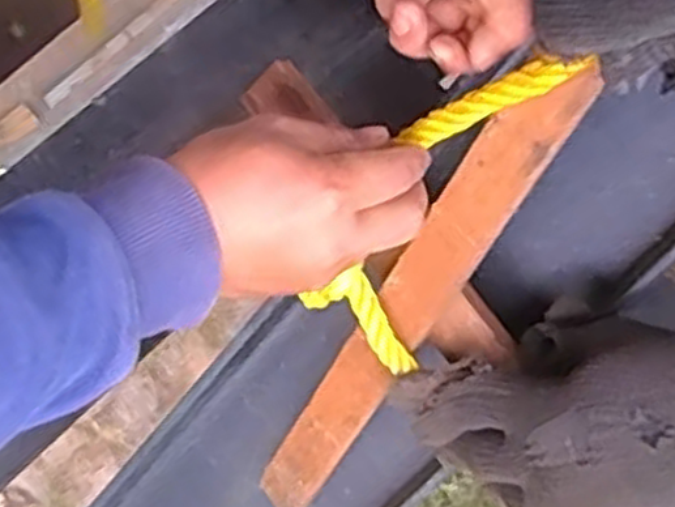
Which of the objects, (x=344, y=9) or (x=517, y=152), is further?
(x=344, y=9)

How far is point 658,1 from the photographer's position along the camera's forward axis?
12.05 inches

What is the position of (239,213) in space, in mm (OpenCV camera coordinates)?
(-41, -17, 396)

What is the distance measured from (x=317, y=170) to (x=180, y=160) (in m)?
0.06

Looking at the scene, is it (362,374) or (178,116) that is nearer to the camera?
(362,374)

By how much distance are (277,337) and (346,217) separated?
0.737ft

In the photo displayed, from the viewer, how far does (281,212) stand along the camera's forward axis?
15.55 inches

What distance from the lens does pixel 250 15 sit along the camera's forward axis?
0.66 meters

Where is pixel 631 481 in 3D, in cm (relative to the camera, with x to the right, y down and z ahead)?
(13.7, 10.6, 44.3)

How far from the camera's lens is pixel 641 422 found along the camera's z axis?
43.5cm

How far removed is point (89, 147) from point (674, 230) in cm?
36.6

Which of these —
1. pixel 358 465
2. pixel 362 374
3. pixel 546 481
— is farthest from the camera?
pixel 358 465

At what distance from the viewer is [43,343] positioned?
346 millimetres

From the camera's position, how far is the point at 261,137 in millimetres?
403

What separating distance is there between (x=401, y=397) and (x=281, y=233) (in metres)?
0.14

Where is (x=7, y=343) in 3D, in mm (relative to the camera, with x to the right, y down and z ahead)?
(-119, 32, 338)

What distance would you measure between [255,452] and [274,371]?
62 millimetres

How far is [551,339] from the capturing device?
497 mm

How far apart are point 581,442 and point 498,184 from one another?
0.415 ft

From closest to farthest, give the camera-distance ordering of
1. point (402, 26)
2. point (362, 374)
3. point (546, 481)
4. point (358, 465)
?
1. point (402, 26)
2. point (546, 481)
3. point (362, 374)
4. point (358, 465)

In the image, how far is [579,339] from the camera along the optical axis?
0.49m

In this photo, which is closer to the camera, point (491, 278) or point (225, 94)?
point (491, 278)

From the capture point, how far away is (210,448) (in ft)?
2.13
